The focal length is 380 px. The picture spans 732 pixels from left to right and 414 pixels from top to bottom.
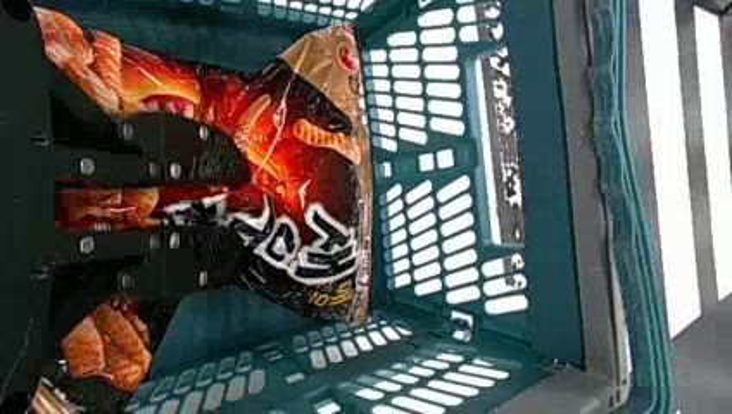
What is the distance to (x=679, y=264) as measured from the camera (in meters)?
2.424

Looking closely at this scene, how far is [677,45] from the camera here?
98.98 inches

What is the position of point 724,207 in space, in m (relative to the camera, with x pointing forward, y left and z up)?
(2.816, -2.714, -0.020)

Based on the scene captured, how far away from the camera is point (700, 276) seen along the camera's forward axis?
8.458 feet

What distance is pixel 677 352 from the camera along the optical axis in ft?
7.601

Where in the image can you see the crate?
(565,190)

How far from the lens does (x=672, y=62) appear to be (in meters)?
2.482

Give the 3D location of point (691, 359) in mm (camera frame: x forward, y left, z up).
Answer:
(2416, -2115, -1007)

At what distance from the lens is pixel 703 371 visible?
2512 millimetres

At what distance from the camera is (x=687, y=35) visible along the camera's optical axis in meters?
2.555

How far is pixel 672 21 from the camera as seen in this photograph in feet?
8.124
